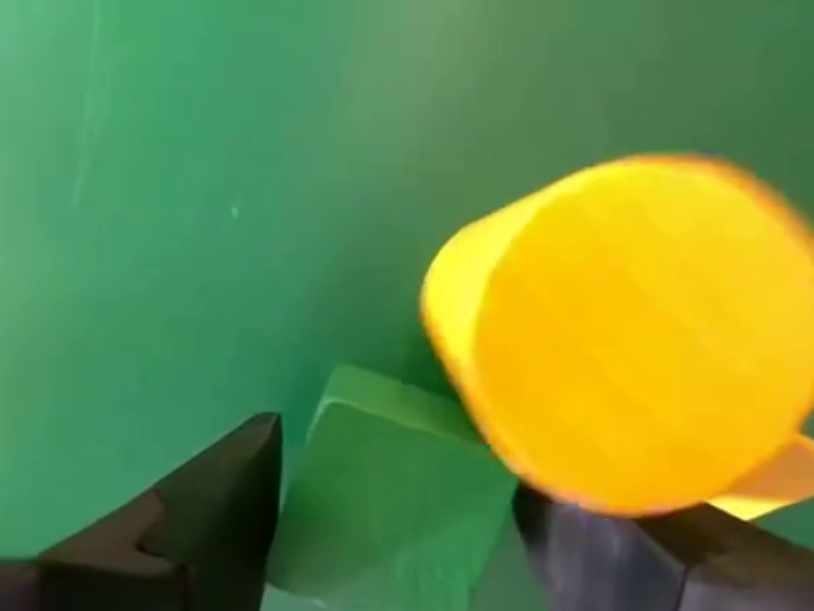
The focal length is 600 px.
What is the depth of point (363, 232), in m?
0.109
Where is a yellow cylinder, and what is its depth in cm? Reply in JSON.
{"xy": [639, 352], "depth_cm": 5.0}
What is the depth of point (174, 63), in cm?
10.6
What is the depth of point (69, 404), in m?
0.116
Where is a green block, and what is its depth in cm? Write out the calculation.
Position in the image: (387, 528)
Edges: (296, 468), (494, 545)
Span in the image = sqrt((494 - 296)^2 + (545 - 468)^2) = 212 px
Physical span ≈ 3.0 cm
Distance from the camera = focal length * physical span / span in the image = 600 * 3.0 / 212 = 8.5 cm
